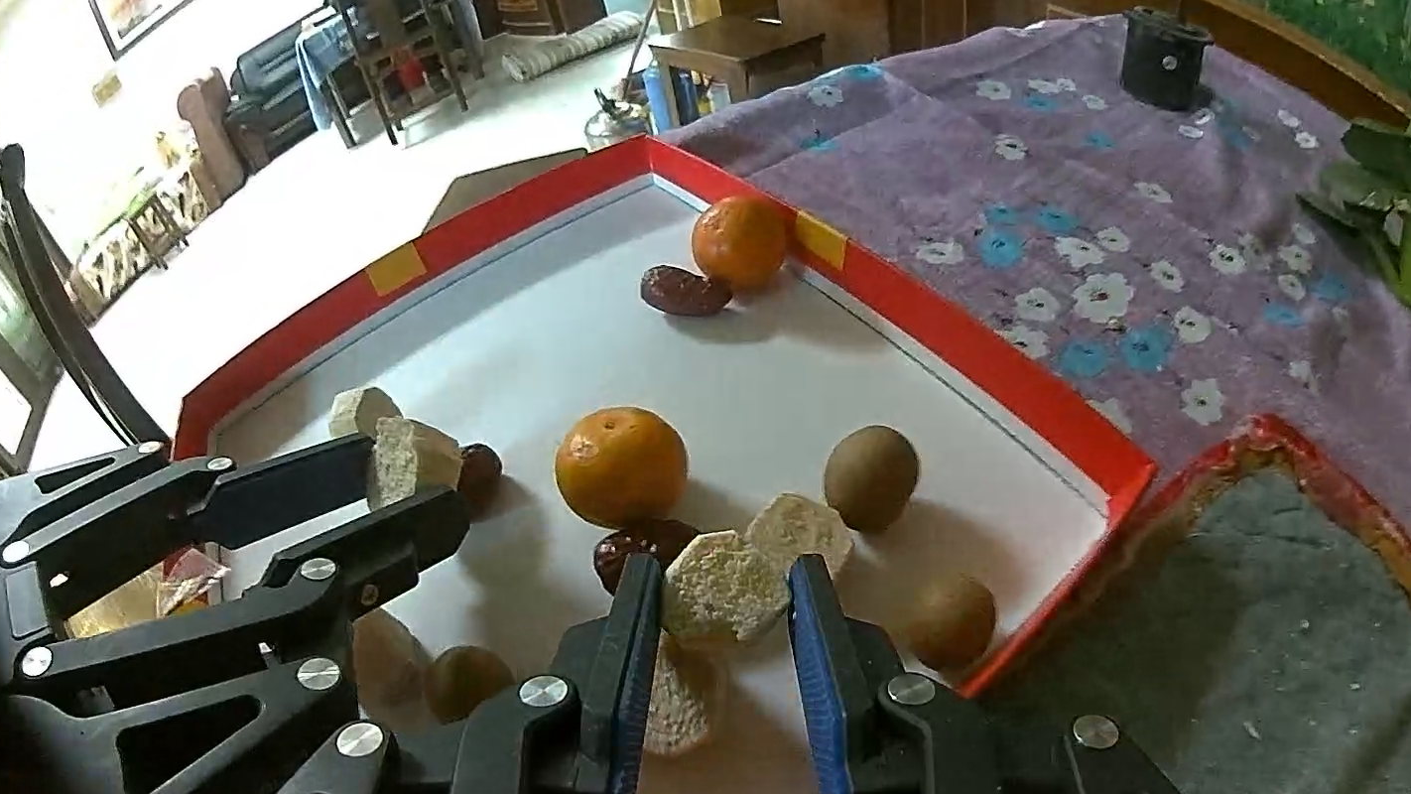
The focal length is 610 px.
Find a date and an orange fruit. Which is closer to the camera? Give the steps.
Date: pixel (671, 290), depth ≈ 21.0 cm
Orange fruit: pixel (621, 460), depth ≈ 14.6 cm
Depths: 14.6 < 21.0
Closer: orange fruit
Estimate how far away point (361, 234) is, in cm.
191.2
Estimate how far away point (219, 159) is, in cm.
271.4
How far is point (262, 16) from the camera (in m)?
2.646
